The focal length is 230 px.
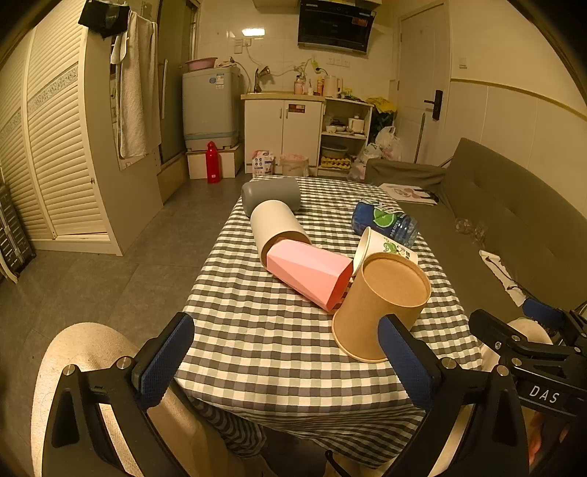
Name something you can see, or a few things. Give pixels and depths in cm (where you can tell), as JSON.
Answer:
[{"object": "brown paper cup", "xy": [381, 304], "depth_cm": 17.3}, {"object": "checked tablecloth", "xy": [264, 337], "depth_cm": 23.2}, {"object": "grey cup", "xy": [271, 194], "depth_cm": 40.5}, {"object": "round cream stool", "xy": [91, 343]}, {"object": "pink faceted cup", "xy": [308, 273], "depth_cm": 25.0}, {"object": "beige cup", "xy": [277, 226], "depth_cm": 28.9}]

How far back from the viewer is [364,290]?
0.610ft

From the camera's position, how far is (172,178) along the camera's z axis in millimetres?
1724

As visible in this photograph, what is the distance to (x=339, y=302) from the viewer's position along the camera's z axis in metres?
0.274

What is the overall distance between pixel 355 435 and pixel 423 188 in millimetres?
1419

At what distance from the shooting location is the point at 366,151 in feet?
6.474

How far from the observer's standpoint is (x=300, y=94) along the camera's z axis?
1756 millimetres

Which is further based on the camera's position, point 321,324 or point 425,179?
point 425,179

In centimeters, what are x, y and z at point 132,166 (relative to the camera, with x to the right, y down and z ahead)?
(-94.6, -52.5, 109.3)

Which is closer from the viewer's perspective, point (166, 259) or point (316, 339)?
point (316, 339)

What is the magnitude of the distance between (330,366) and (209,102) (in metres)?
2.119

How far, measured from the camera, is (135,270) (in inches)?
39.90

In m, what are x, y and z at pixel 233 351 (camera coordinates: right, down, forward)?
(-0.054, 0.105, 0.216)

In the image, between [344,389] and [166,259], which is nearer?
[344,389]

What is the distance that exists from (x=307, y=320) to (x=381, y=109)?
92.23 inches

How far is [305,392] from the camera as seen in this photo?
0.601 ft

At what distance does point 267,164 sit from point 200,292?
6.266ft

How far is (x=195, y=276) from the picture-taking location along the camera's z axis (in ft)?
3.372
